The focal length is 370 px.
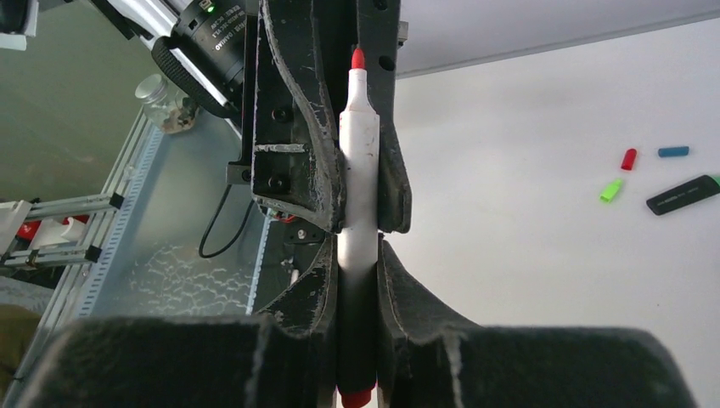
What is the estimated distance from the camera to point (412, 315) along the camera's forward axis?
0.247 feet

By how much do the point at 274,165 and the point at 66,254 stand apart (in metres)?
0.81

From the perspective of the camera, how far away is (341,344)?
0.10 m

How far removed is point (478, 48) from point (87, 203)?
887mm

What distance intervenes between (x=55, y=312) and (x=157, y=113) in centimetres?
44.7

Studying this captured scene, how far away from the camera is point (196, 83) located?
0.789ft

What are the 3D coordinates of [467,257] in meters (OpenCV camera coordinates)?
(0.144, 0.073, 0.507)

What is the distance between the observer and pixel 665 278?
1.387 ft

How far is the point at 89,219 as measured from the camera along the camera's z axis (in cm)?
78.8

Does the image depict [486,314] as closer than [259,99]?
No

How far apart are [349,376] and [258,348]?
2.89 inches

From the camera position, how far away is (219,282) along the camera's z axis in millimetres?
606

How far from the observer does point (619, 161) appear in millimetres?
507

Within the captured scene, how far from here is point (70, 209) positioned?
0.80m

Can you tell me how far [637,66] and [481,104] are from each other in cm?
24.1

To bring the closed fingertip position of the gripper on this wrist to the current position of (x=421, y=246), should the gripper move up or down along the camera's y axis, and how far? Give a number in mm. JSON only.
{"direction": "down", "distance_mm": 46}

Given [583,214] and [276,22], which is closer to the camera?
[276,22]

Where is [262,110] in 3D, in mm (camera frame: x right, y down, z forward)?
(-42, -40, 155)

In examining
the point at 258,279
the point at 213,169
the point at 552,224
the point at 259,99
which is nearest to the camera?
the point at 259,99

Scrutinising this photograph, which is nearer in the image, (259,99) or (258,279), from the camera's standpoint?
(259,99)

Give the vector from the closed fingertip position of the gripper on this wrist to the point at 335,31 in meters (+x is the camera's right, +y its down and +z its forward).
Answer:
(-0.010, -0.091, 0.007)

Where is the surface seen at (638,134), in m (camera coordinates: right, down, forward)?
(0.394, -0.099, 0.517)

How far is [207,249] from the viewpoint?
0.65 m

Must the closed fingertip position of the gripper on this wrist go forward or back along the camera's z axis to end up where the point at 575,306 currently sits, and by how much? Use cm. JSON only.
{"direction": "forward", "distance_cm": 28.8}

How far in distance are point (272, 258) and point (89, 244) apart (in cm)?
41.3

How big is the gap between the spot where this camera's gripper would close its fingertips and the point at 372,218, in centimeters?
4.1

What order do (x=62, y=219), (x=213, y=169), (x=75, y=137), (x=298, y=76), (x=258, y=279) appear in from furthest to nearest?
1. (x=75, y=137)
2. (x=62, y=219)
3. (x=213, y=169)
4. (x=258, y=279)
5. (x=298, y=76)
